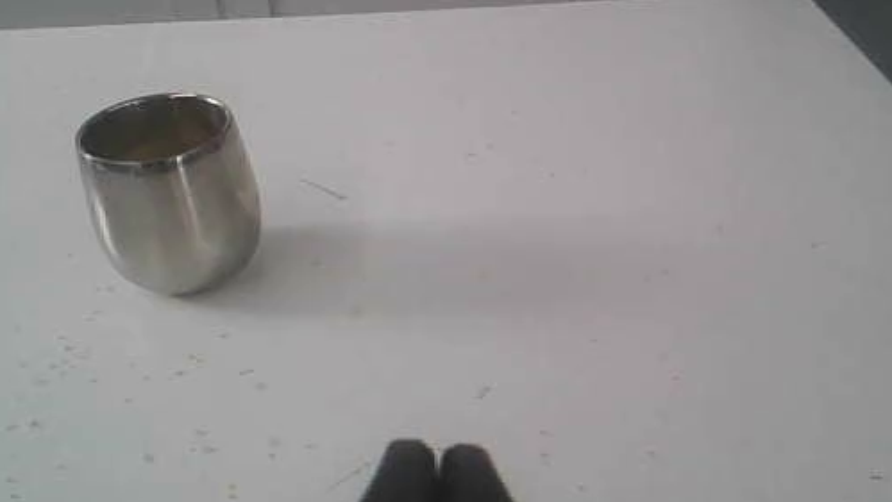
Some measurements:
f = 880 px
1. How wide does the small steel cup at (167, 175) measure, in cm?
approx. 7.1 cm
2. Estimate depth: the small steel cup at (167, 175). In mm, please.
approx. 370 mm
